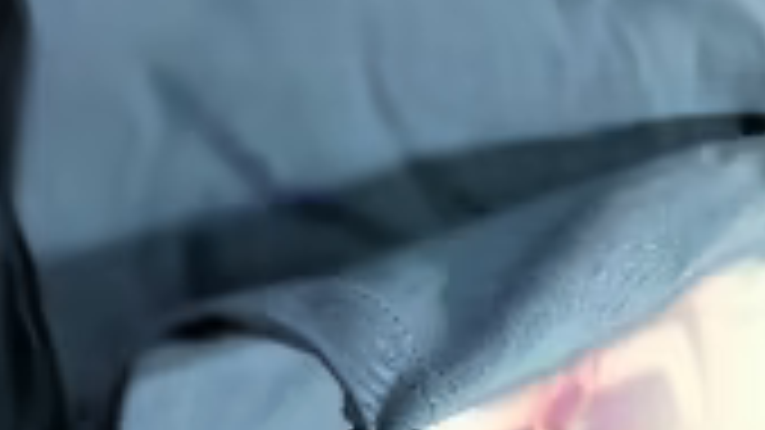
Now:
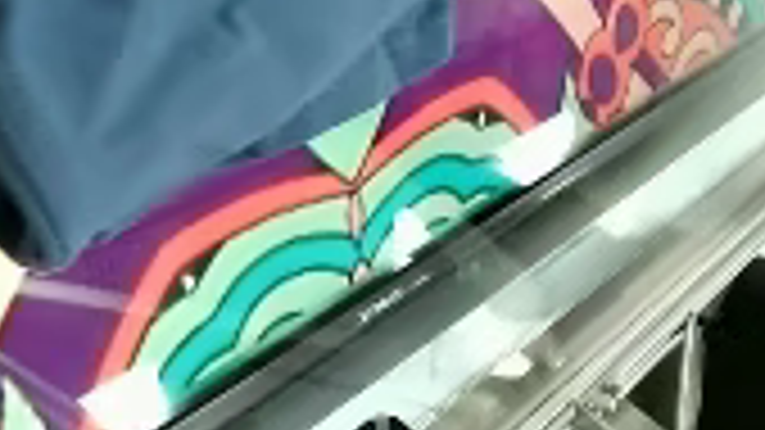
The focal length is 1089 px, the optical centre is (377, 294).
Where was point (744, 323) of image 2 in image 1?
out of view
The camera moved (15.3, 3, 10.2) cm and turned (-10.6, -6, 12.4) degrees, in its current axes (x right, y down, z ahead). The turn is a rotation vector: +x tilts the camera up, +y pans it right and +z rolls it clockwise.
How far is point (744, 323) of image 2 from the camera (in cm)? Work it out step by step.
In image 1: out of view, so can't triangulate
Depth ≈ 67.0 cm
